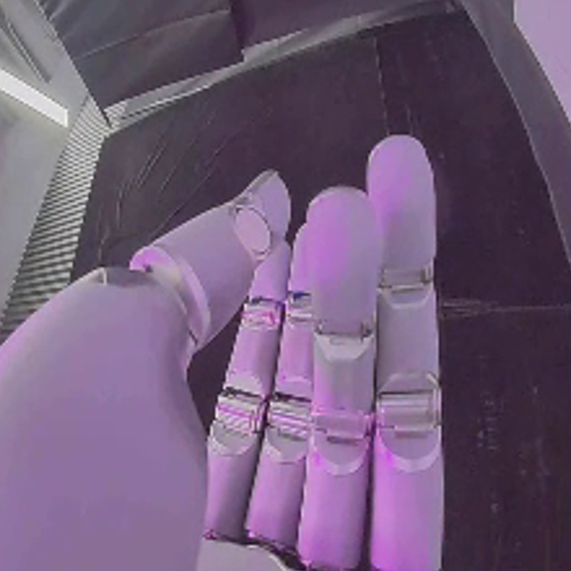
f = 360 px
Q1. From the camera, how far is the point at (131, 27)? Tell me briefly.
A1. About 101.1 cm from the camera.

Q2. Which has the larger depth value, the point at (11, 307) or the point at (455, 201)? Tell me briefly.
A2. I'd go with the point at (11, 307).

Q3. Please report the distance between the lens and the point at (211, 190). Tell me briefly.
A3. That's 93.9 cm.

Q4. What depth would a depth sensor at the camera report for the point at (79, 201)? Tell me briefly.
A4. About 112.9 cm.

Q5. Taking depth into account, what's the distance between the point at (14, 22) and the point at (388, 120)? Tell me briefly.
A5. 244.0 cm

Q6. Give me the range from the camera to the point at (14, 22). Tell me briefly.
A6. Around 167.3 cm.

